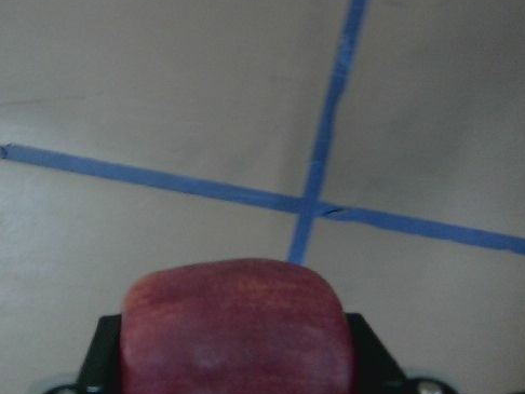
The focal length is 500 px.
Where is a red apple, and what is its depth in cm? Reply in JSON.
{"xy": [231, 338], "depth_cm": 13.3}
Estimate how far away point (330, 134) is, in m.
0.285
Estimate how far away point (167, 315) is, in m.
0.138
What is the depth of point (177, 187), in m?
0.290
